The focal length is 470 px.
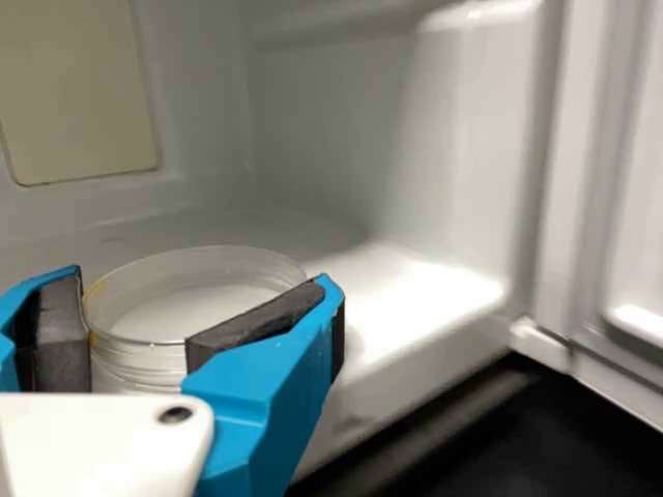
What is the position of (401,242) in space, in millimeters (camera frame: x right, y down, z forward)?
(43, -1, 273)

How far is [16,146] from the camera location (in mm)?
332

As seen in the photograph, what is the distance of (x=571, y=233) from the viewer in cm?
19.4

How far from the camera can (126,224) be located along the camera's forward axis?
37.1 cm

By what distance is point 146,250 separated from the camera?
1.022 ft

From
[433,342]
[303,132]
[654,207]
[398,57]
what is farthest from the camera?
[303,132]

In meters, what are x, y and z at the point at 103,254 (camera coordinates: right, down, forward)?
(-0.149, 0.006, 0.310)

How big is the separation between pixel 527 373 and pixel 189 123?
0.313m

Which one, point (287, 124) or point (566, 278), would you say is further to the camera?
point (287, 124)

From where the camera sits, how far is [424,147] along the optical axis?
238 mm

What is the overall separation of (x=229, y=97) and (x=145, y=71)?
0.225ft

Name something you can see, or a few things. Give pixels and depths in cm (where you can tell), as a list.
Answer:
- beige panel (71, 87): 34.1 cm
- petri dish (191, 310)

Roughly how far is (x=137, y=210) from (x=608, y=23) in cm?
34.2

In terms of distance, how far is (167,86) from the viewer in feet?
1.227

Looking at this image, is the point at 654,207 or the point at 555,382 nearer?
the point at 654,207

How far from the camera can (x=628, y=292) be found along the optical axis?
177mm

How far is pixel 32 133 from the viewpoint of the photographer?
335mm

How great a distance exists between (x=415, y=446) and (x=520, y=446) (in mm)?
59
